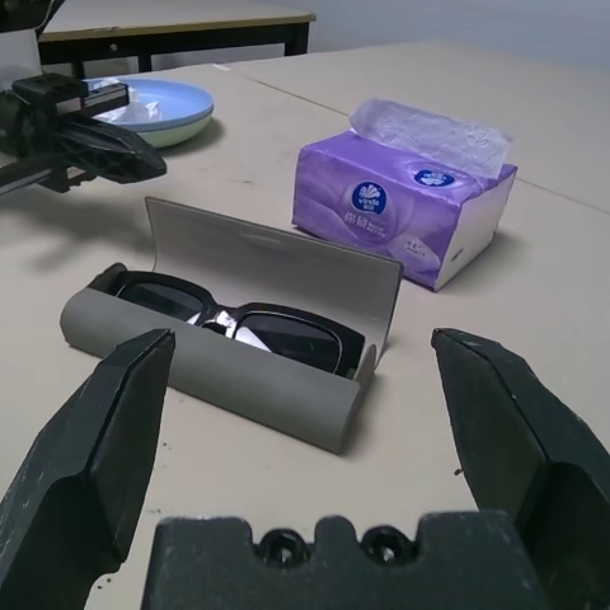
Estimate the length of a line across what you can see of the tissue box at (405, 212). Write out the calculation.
Actual size ~ 14.1 cm
Edge pixels: (295, 190), (493, 231)
Apparent size = sqrt((493 - 295)**2 + (231 - 190)**2) = 202 px
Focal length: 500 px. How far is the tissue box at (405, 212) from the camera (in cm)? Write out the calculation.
Depth = focal length * actual size / apparent size = 500 * 14.1 / 202 = 34.9 cm
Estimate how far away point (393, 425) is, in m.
0.23
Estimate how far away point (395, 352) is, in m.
0.28
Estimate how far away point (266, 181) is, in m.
0.46
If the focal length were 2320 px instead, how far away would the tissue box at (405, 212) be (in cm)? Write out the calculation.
Depth = focal length * actual size / apparent size = 2320 * 14.1 / 202 = 161.9 cm
